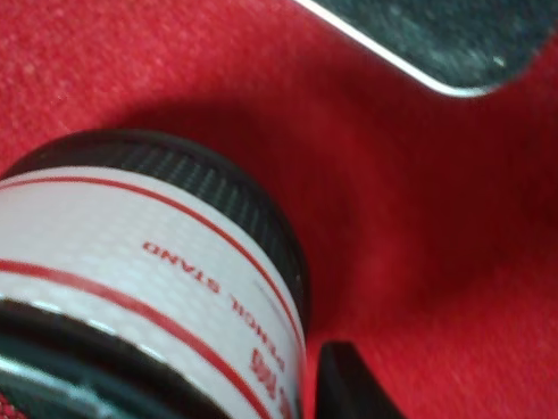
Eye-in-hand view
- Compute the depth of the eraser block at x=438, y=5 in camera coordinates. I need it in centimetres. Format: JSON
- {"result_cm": 13.1}
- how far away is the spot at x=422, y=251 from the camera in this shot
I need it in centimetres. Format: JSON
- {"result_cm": 18.0}
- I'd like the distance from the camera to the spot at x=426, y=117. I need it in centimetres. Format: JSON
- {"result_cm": 16.7}
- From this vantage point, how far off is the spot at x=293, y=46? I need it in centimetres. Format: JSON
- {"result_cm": 16.3}
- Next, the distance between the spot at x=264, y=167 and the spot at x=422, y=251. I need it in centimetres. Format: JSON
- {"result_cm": 4.6}
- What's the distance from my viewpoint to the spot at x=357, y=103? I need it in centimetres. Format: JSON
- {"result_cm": 16.7}
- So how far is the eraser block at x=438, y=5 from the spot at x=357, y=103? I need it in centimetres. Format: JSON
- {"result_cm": 3.9}
